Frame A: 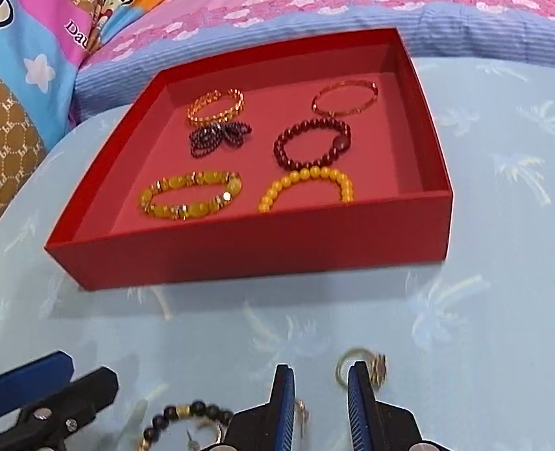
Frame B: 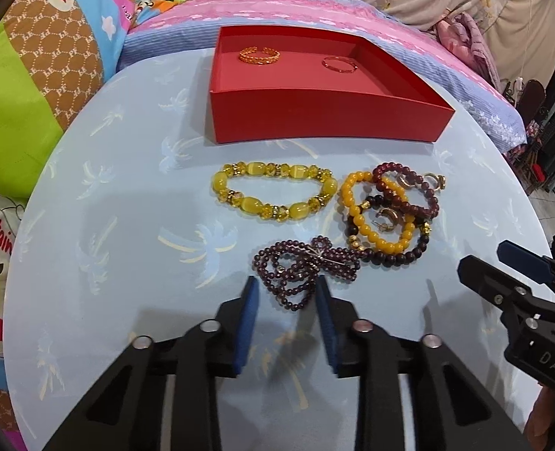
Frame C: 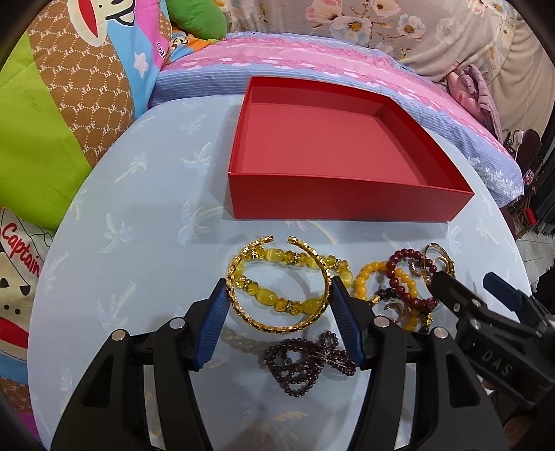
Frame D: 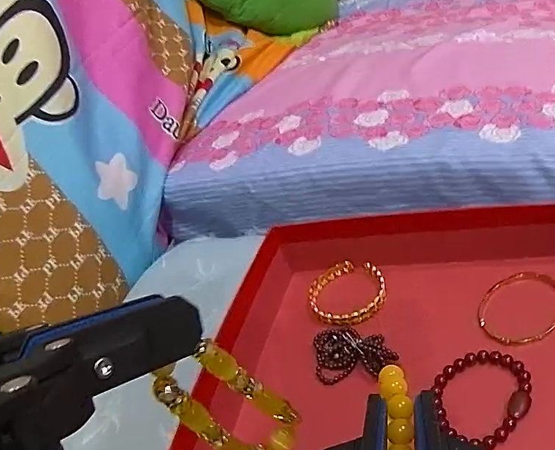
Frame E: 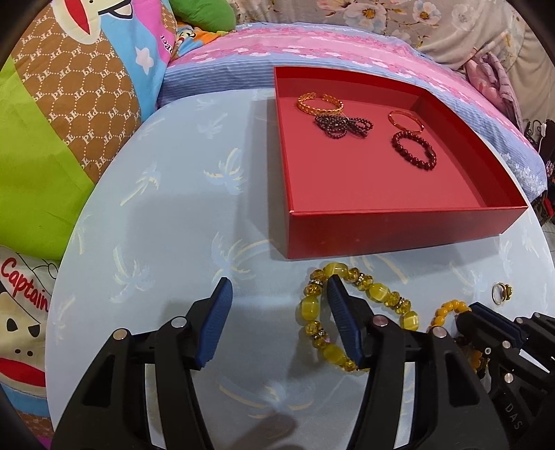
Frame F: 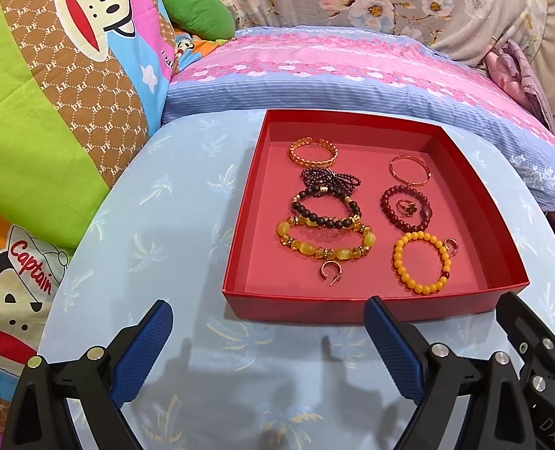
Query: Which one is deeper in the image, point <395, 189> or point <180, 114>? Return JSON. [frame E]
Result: {"result": "point <180, 114>"}
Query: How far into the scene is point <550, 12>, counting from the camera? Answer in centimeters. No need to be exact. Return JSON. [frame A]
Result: {"result_cm": 37}
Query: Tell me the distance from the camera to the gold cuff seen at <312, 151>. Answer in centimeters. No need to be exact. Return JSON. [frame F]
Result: {"result_cm": 31}
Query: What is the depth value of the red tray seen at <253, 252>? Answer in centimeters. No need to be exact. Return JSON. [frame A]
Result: {"result_cm": 21}
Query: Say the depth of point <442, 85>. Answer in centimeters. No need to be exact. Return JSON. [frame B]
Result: {"result_cm": 39}
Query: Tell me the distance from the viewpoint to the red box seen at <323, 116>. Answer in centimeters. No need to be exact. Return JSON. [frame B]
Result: {"result_cm": 17}
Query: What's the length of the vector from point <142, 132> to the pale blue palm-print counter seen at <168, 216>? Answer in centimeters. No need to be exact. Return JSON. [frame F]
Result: {"result_cm": 21}
